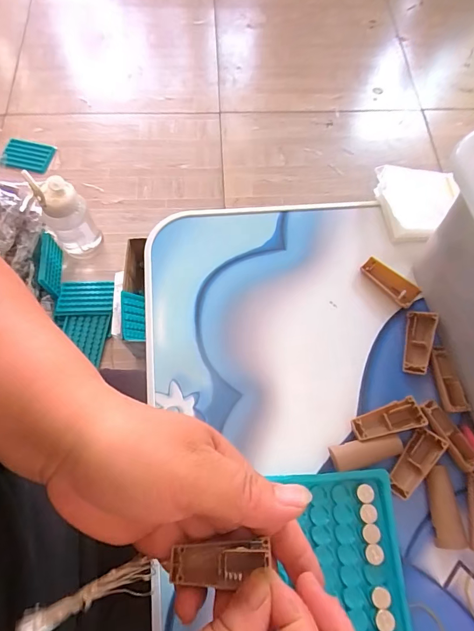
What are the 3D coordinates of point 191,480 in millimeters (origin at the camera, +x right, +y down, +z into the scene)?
(-19, 68, 154)

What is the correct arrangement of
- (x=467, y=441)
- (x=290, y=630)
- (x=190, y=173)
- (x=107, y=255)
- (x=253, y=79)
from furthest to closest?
(x=253, y=79), (x=190, y=173), (x=107, y=255), (x=467, y=441), (x=290, y=630)

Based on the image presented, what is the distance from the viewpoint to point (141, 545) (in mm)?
194

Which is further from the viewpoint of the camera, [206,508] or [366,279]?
[366,279]

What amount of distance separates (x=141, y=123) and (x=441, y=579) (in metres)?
1.16

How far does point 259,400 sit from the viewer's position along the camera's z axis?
27.5 cm

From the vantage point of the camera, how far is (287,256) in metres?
0.32

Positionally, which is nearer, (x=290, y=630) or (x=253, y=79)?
(x=290, y=630)

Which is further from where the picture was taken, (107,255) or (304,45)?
(304,45)

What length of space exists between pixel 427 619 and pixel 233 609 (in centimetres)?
15.0

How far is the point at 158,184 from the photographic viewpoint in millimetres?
1001

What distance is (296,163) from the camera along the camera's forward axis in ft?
3.39

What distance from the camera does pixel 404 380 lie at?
0.28 metres

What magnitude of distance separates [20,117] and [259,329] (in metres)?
1.15

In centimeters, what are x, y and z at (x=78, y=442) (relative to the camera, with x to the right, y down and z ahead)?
(-6.7, 5.3, 15.7)

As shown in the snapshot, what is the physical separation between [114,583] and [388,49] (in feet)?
5.11

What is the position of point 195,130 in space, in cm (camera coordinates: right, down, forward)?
(-11.7, -51.6, 104.5)

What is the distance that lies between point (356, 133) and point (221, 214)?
36.95 inches

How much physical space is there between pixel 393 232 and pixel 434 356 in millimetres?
110

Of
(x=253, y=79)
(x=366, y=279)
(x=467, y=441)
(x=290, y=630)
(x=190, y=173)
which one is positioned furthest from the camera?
(x=253, y=79)

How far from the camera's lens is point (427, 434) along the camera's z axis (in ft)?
0.87

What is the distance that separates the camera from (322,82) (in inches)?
43.67

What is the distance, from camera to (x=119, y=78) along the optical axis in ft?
3.93
